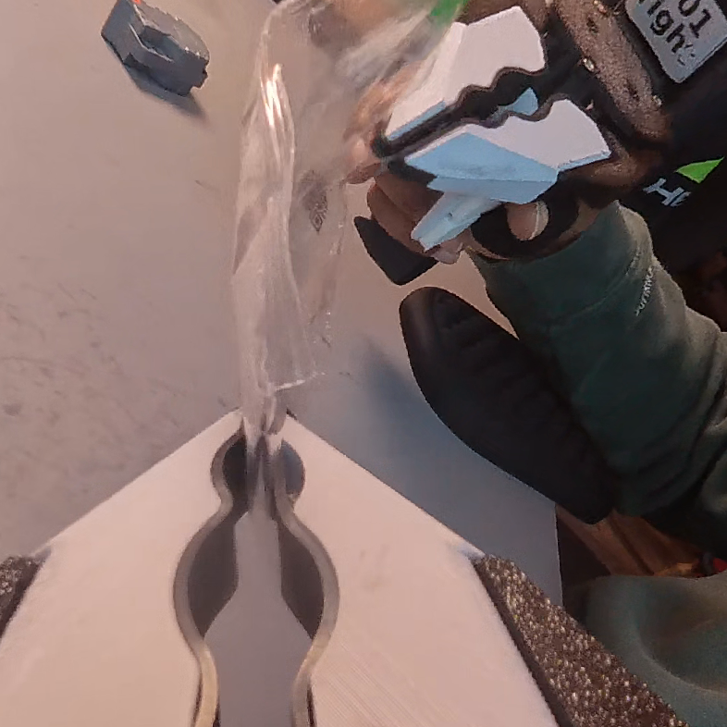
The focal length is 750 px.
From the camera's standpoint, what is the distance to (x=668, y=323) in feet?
1.568

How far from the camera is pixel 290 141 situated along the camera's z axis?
0.140 meters

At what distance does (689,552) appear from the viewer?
65.8 cm

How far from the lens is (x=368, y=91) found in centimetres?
16.0

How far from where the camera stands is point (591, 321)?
45.7 cm

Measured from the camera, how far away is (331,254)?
0.523 feet

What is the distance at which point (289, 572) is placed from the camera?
0.105 m

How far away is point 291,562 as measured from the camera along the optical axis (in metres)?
0.104
